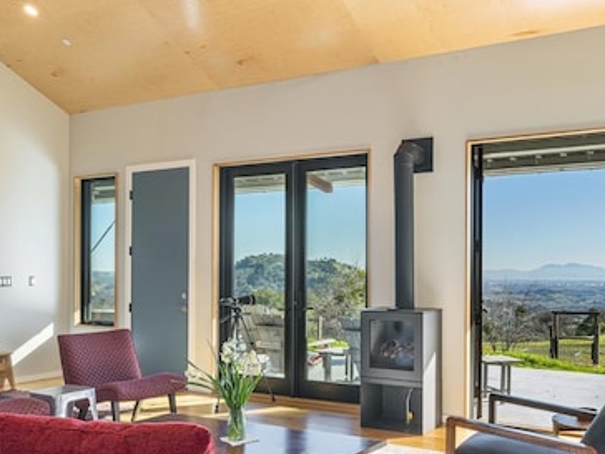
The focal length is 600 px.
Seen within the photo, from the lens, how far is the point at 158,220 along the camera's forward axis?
685 centimetres

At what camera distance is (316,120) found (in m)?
5.76

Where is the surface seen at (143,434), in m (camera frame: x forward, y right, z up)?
(1.48, -0.38, -0.50)

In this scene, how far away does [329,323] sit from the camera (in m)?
5.69

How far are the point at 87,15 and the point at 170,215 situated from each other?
2029 millimetres

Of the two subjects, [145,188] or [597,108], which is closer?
[597,108]

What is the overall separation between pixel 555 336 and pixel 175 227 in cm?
451

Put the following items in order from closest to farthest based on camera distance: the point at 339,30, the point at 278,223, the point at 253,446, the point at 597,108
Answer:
the point at 253,446, the point at 597,108, the point at 339,30, the point at 278,223

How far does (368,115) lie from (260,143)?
1.23 metres

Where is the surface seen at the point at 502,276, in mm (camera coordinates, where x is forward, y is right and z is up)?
(6747, 2348, -581)

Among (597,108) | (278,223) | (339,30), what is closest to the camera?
(597,108)

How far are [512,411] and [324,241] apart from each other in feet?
7.88

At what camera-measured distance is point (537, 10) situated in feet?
14.3

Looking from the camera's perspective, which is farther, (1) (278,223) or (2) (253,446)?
(1) (278,223)

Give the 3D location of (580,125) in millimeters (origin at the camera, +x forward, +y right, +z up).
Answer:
(4351, 2112, 777)

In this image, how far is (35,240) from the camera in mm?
7291

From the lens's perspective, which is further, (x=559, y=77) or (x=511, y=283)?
(x=511, y=283)

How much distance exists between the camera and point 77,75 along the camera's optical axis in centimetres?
693

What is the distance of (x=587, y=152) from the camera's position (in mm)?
6113

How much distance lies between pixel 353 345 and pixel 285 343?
2.45ft

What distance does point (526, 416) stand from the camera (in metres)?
5.09

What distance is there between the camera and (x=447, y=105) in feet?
16.4

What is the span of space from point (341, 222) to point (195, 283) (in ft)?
5.87
